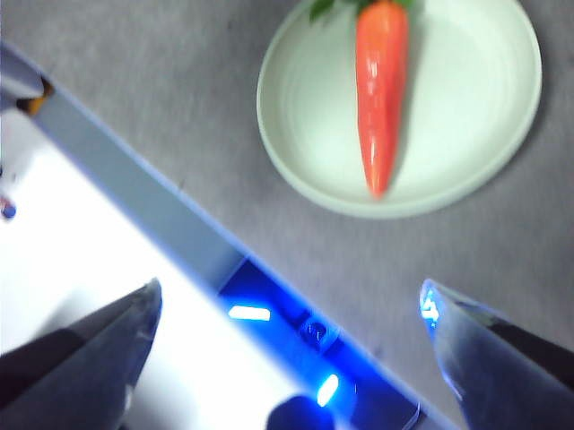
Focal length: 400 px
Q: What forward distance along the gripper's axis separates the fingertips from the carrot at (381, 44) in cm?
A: 18.7 cm
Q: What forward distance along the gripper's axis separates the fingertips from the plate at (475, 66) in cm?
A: 19.3 cm
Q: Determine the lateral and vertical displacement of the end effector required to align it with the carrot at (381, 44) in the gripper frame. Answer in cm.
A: right by 6.1 cm, up by 8.0 cm
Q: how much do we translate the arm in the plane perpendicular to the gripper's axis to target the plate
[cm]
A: right by 13.0 cm, up by 6.6 cm
